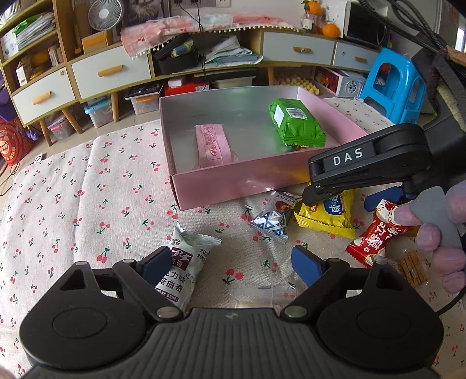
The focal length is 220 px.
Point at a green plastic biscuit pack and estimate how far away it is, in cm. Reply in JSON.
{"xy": [298, 128], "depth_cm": 24.7}
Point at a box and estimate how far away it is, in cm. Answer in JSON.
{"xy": [267, 165], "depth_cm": 19.1}
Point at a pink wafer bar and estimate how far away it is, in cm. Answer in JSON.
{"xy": [214, 152], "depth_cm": 23.0}
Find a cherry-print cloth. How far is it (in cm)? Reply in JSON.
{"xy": [98, 203], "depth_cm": 22.1}
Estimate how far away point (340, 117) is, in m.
0.275
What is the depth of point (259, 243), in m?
0.193
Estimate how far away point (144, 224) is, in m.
0.203
